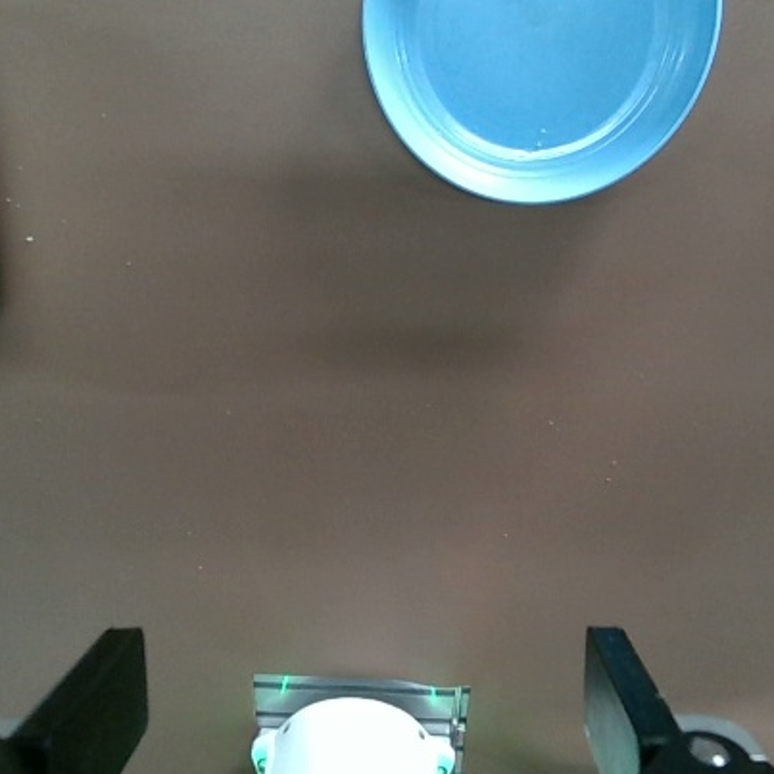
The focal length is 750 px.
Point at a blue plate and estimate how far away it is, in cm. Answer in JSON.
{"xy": [544, 25], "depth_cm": 42.8}
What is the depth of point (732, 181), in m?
0.47
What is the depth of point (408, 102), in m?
0.44
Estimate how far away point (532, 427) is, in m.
0.55
